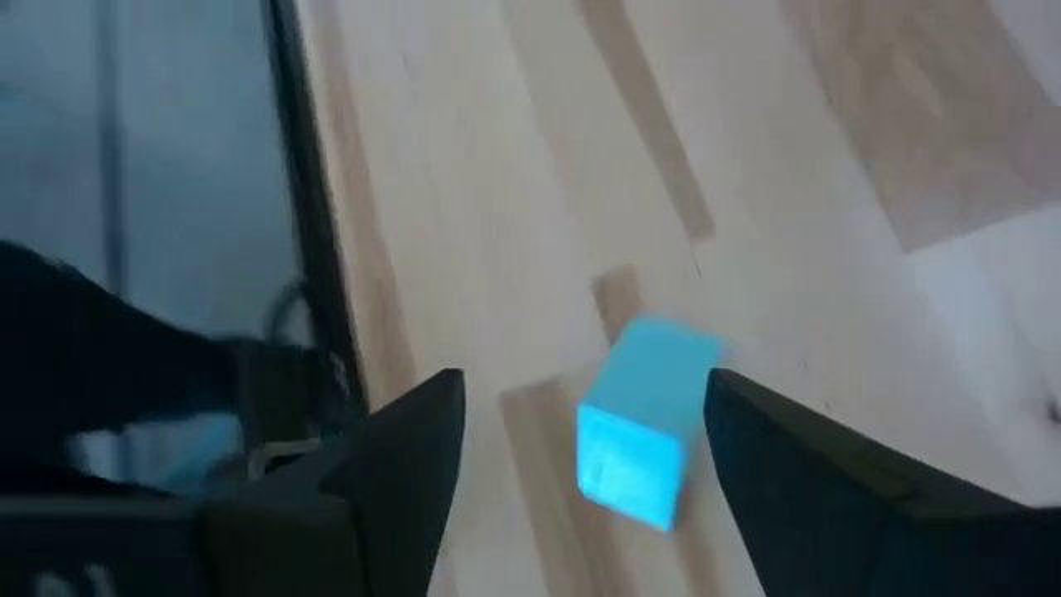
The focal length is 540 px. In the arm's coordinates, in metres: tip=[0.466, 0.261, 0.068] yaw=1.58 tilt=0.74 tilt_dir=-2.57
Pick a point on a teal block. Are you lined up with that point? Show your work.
Teal block: at (644, 422)
Where the gripper would land if lowered vertically: (633, 401)
Error right in the image ≈ 0.002 m
Error up in the image ≈ -0.005 m
Image right, in the arm's axes = (cos(yaw), sin(yaw)) = (cos(1.58), sin(1.58)) = (-0.009, 1.000)
Image up, in the arm's axes = (-sin(yaw), cos(yaw)) = (-1.000, -0.009)
Move = error right × image right + error up × image up = 0.002 × (-0.009, 1.000) + (-0.005) × (-1.000, -0.009) = (0.005, 0.002) m
Target = tip + move = (0.466, 0.261) + (0.005, 0.002) = (0.471, 0.263) m
Length of the move = √(0.005² + 0.002²) = 0.005 m
Lined up (within 0.02 m)? 0.005 < 0.02, so yes
